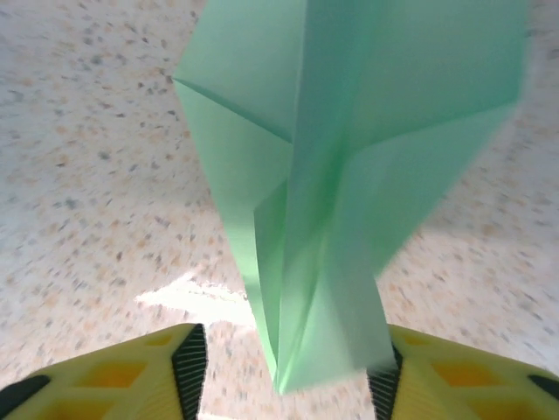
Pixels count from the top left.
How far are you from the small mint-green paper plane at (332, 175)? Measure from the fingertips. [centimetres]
6 centimetres
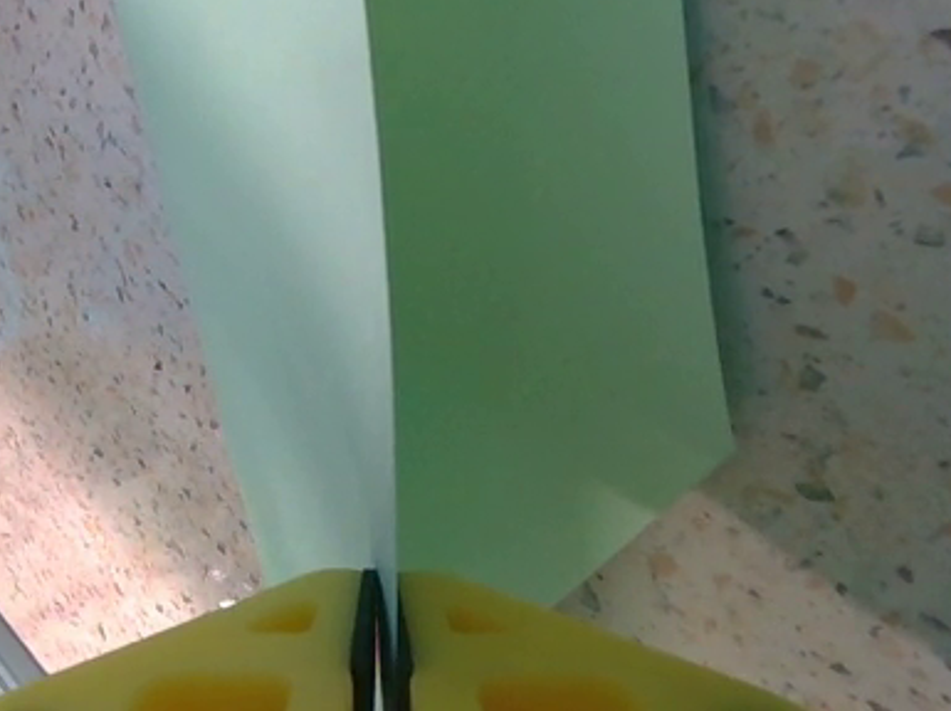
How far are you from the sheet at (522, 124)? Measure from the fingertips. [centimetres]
5 centimetres
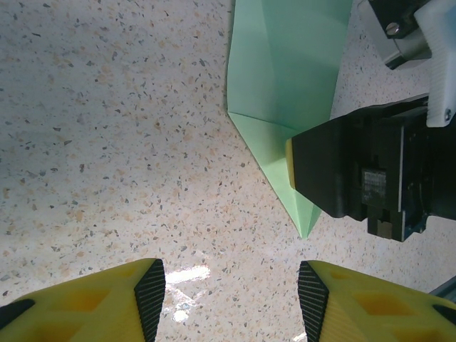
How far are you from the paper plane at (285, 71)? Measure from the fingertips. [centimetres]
18 centimetres
